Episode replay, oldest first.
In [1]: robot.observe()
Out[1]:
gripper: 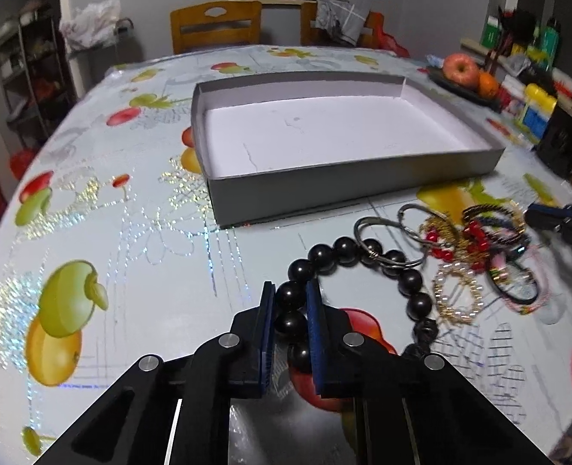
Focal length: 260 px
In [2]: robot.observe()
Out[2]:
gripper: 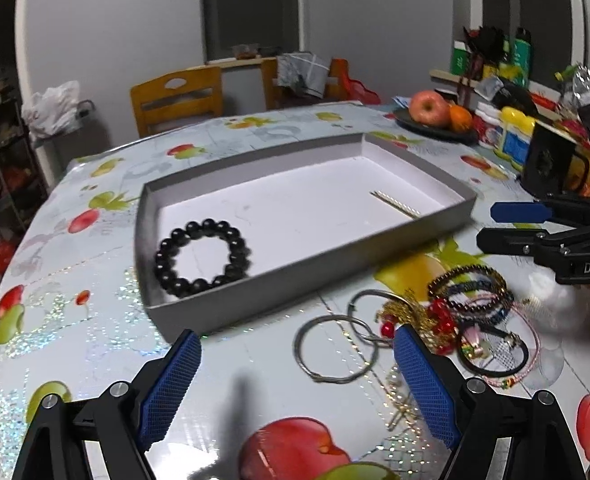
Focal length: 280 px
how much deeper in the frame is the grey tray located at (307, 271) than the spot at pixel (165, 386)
9.4cm
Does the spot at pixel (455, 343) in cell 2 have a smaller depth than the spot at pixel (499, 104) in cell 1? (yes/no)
yes
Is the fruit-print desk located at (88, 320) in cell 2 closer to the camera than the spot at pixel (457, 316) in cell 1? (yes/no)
no
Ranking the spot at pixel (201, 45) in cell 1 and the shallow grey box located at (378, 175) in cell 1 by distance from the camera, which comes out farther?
the spot at pixel (201, 45) in cell 1
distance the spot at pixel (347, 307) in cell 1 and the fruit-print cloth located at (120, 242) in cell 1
14.7cm
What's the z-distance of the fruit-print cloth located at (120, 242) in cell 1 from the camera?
15.1cm
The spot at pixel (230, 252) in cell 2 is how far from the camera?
20.4cm
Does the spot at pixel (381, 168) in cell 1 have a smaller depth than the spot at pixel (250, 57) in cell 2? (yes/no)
yes
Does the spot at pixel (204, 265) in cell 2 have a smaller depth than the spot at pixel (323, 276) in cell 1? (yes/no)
no
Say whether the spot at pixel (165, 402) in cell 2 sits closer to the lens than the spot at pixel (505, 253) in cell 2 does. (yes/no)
yes
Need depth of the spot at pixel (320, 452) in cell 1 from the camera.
8.3cm
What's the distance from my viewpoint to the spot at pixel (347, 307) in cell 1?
13.1cm
